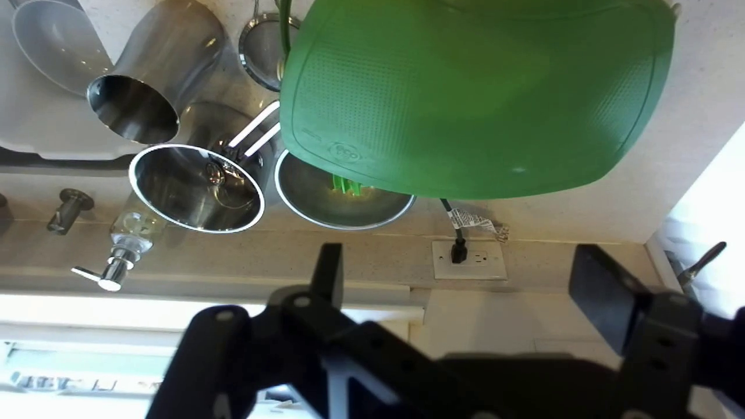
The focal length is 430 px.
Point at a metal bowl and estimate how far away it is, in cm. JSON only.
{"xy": [342, 211], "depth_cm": 67.0}
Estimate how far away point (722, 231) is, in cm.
77.4
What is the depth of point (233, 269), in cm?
72.9
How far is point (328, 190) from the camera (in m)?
0.677
